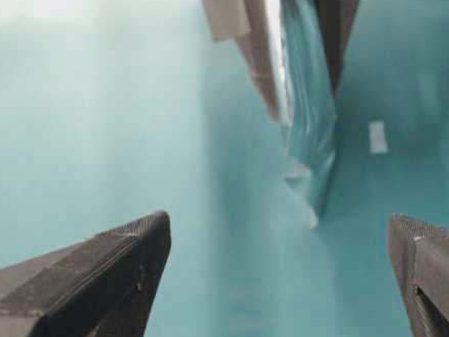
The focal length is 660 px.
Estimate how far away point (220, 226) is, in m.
0.371
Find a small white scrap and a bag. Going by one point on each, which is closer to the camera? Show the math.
Small white scrap: at (379, 137), depth ≈ 38.2 cm
Bag: at (305, 116), depth ≈ 29.9 cm
Depths: 29.9 < 38.2
Closer: bag
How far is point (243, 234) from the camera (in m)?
0.370
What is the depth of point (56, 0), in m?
0.402
